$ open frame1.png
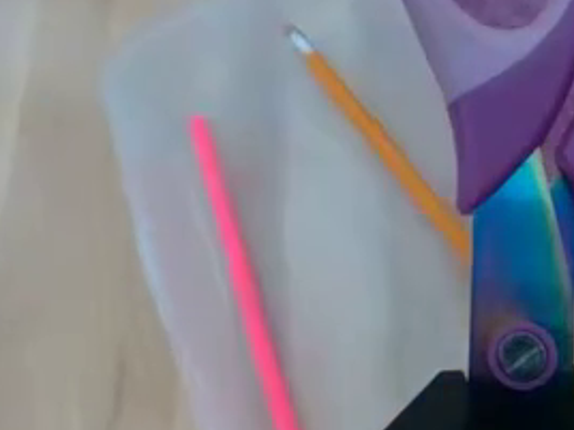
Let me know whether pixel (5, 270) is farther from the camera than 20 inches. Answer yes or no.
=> no
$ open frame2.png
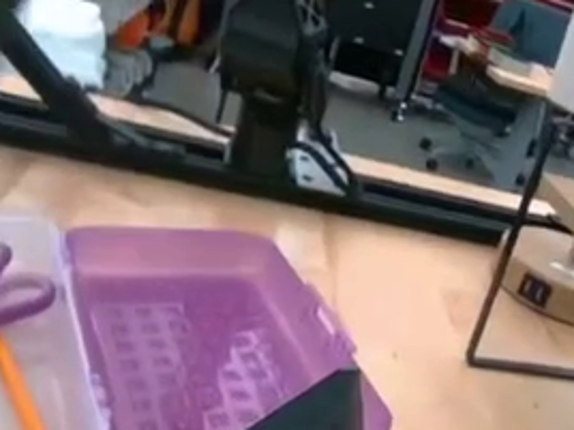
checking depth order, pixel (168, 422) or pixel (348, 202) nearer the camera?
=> Pixel (168, 422).
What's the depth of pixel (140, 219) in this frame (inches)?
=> 22.0 inches from the camera.
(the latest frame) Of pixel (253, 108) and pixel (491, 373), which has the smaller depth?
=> Should be pixel (491, 373).
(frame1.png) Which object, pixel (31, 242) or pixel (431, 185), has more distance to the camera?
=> Pixel (31, 242) lies farther out.
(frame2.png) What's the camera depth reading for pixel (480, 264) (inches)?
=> About 24.6 inches.
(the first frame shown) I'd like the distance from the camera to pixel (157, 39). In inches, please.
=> 12.8 inches, roughly.
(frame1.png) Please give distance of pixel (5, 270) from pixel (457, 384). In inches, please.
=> That's roughly 11.1 inches.
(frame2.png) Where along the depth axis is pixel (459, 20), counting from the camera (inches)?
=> Around 145.7 inches.
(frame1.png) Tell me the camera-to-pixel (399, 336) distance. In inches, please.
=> Maybe 9.7 inches.
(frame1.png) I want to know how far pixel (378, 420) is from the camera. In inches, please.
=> I'd estimate 9.3 inches.
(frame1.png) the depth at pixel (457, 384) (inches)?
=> Its depth is about 3.7 inches.
